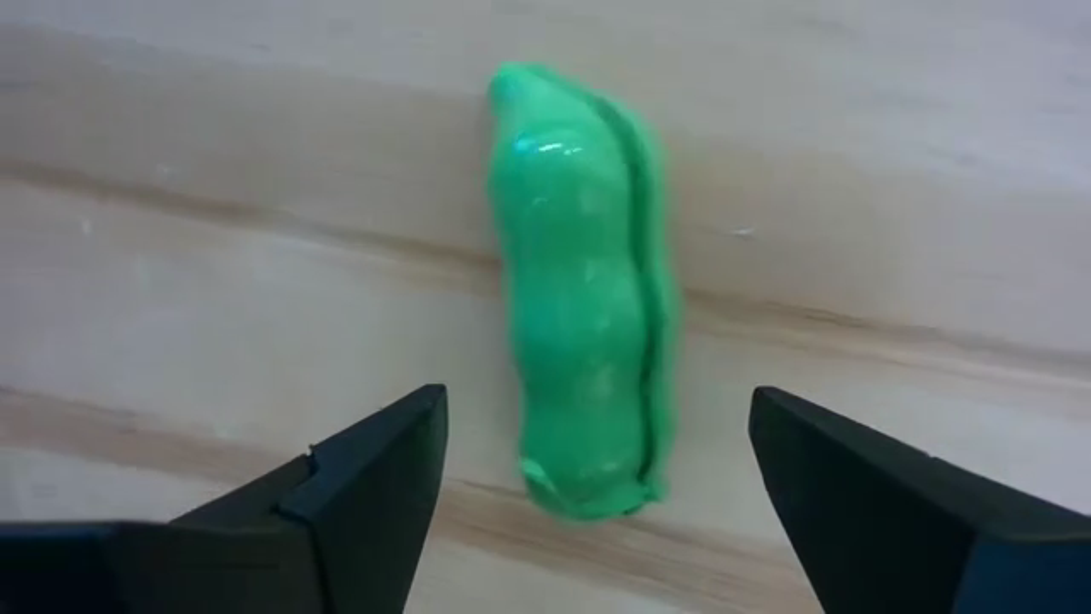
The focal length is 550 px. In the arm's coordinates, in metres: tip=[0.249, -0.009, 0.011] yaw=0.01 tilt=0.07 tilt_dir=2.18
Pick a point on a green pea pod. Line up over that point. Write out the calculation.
Green pea pod: pixel (583, 290)
Spot straight below the gripper: (601, 409)
Gap right in the picture ≈ -0.004 m
Gap up in the picture ≈ 0.024 m
Picture right, in the arm's axes = (cos(yaw), sin(yaw)) = (cos(0.01), sin(0.01)) = (1.000, 0.010)
Picture up, in the arm's axes = (-sin(yaw), cos(yaw)) = (-0.010, 1.000)
Move = gap right * picture right + gap up * picture up = -0.004 * (1.000, 0.010) + 0.024 * (-0.010, 1.000) = (-0.004, 0.024) m
Goal = tip + move = (0.249, -0.009) + (-0.004, 0.024) = (0.245, 0.015) m
Distance to move = sqrt((-0.004)^2 + 0.024^2) = 0.024 m
Already lined up (within 0.02 m)? 0.024 >= 0.02, so no
